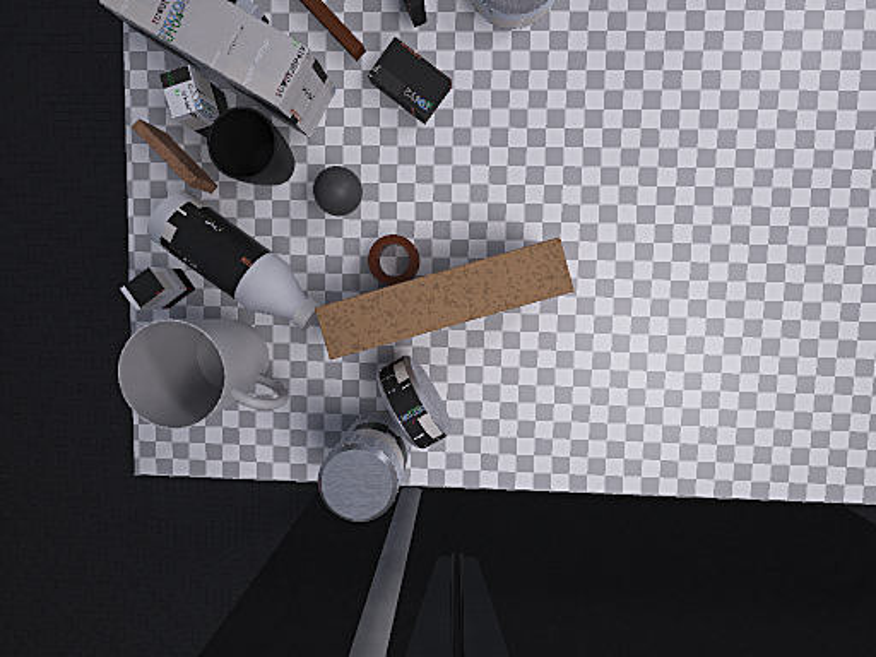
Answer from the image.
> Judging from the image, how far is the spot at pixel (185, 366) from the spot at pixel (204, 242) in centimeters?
13.1
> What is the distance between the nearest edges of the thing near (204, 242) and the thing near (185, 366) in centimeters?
1.8
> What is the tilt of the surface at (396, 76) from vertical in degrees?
90
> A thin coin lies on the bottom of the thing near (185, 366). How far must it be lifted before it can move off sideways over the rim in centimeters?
11.3
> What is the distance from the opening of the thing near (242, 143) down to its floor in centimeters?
7.2
